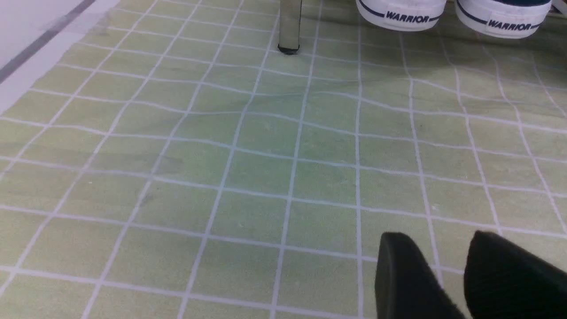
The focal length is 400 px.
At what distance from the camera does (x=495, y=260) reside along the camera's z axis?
0.333 ft

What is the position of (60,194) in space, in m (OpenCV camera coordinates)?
(-0.148, 0.020, 0.264)

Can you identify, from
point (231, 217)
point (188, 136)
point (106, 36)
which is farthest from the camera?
point (106, 36)

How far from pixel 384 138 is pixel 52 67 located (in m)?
0.304

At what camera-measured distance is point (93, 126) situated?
0.313 m

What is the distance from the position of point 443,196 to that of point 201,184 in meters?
0.173

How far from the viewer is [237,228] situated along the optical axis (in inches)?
10.07

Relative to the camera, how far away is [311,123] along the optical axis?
1.094 feet

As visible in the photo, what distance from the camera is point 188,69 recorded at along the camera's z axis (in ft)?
1.252

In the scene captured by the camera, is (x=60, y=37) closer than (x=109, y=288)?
No

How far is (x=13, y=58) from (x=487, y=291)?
42.6 centimetres

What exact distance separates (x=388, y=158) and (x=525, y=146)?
0.123 m

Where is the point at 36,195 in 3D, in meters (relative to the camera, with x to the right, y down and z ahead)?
(-0.162, 0.020, 0.262)

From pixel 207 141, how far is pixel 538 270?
0.816ft

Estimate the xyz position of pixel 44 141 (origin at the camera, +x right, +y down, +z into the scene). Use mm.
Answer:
(-178, -17, 298)

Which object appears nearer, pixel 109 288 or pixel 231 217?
pixel 109 288

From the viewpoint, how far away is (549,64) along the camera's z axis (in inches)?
17.36

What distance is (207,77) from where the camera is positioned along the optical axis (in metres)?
0.371

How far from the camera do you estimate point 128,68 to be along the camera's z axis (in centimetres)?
37.4

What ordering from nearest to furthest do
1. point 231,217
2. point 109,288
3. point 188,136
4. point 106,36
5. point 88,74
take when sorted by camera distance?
point 109,288 → point 231,217 → point 188,136 → point 88,74 → point 106,36

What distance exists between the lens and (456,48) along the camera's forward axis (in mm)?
452

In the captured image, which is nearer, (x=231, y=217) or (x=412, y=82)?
(x=231, y=217)

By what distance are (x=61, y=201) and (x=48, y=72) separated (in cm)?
16.1
